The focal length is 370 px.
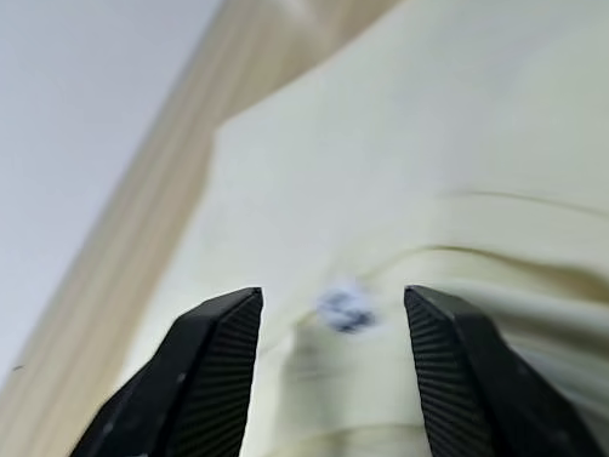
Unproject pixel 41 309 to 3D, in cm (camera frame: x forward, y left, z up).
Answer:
(52.2, 36.4, -11.4)

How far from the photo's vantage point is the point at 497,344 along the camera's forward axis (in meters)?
0.061

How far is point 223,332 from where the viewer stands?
0.237ft

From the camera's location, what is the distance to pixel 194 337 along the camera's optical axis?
6.8 centimetres

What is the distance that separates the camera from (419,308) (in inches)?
3.12

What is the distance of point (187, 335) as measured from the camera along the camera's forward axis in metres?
0.069

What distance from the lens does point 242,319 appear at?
0.276 feet

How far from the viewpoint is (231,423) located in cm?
7.3

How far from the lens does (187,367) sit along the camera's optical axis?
62mm

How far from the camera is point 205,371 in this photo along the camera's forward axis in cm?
6.5
